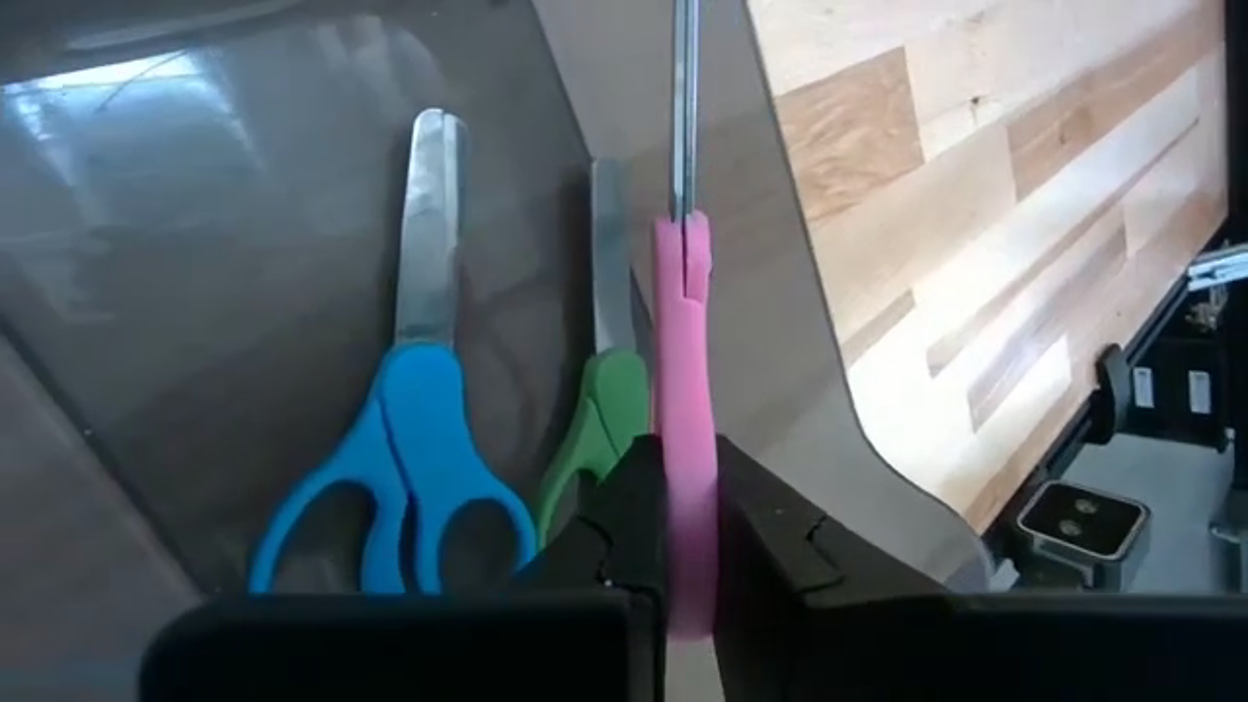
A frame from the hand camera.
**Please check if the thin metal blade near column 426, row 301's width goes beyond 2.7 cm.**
No.

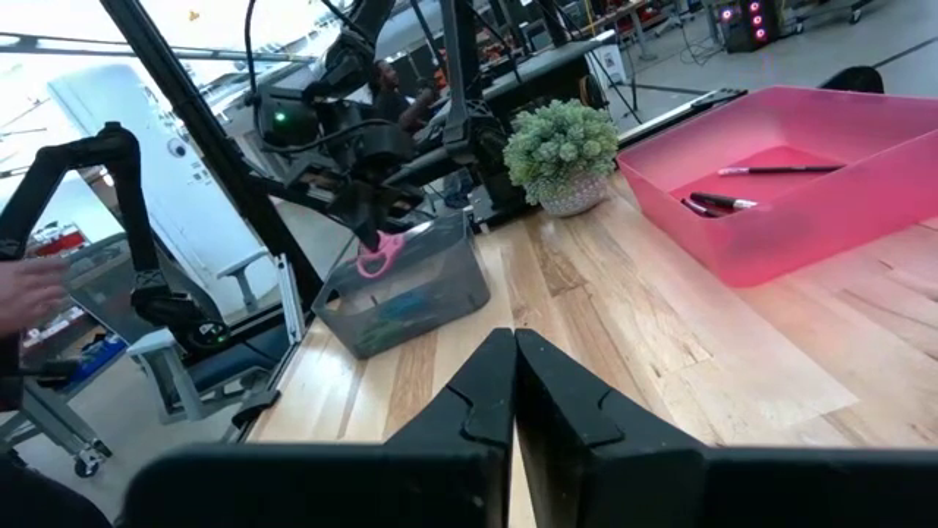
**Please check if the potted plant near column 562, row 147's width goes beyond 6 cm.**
Yes.

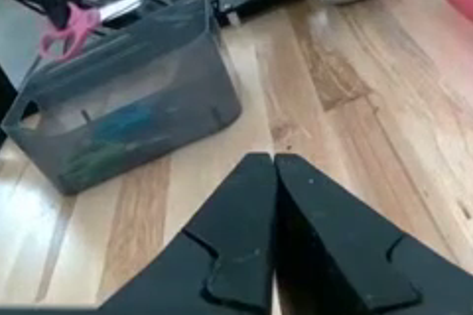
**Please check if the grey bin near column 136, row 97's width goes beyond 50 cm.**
No.

